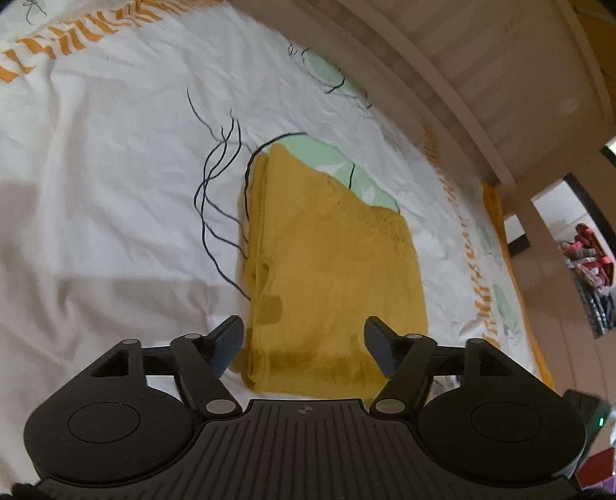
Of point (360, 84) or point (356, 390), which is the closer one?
point (356, 390)

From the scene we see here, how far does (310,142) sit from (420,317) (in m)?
0.238

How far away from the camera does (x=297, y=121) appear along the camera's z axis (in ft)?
1.129

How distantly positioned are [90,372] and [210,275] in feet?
0.355

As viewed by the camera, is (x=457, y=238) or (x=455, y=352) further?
(x=457, y=238)

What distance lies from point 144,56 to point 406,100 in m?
0.836

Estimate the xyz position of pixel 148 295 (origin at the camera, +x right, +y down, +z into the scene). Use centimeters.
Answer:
(-8.3, 2.1, 13.6)

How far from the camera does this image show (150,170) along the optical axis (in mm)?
172

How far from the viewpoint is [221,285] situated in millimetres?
172

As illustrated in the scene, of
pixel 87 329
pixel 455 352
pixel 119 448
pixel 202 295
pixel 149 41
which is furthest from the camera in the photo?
pixel 149 41

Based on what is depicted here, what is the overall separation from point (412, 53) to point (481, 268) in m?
0.720

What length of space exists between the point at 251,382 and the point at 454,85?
3.615ft

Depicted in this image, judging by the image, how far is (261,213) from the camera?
0.712 ft

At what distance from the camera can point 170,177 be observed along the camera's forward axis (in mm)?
183

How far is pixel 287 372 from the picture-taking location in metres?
0.162

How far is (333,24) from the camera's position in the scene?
0.669 metres

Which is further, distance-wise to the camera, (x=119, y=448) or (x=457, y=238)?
(x=457, y=238)

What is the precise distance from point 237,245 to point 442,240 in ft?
1.327

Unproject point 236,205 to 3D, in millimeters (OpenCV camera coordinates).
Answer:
(-52, -40, 215)

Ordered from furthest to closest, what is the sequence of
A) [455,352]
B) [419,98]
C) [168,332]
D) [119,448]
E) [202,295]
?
[419,98] → [202,295] → [168,332] → [455,352] → [119,448]

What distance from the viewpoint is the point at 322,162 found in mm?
329

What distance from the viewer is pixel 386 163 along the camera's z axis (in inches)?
18.27

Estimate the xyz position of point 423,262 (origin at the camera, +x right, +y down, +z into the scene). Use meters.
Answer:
(0.168, 0.008, 0.373)
